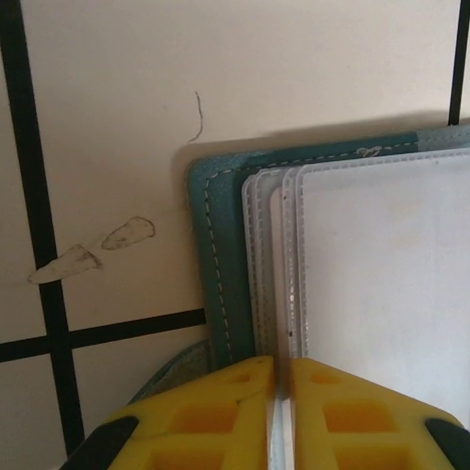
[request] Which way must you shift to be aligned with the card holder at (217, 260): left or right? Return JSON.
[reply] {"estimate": "left"}
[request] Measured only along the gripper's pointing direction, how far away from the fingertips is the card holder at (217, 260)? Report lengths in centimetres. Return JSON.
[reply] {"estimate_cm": 0.6}
